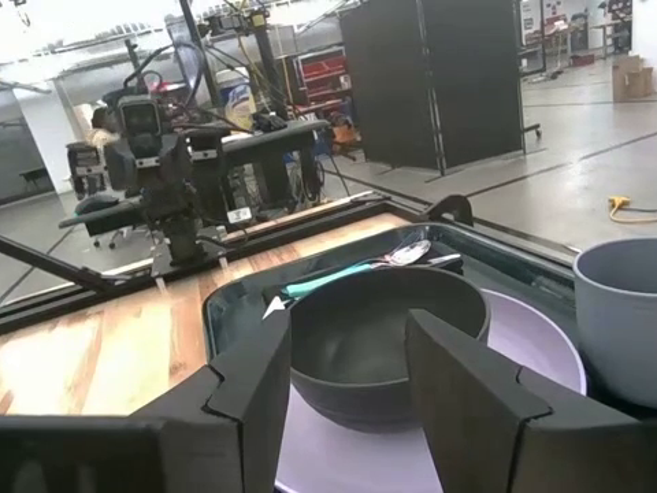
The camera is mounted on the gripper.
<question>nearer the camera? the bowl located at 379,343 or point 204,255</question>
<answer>Going with the bowl located at 379,343.</answer>
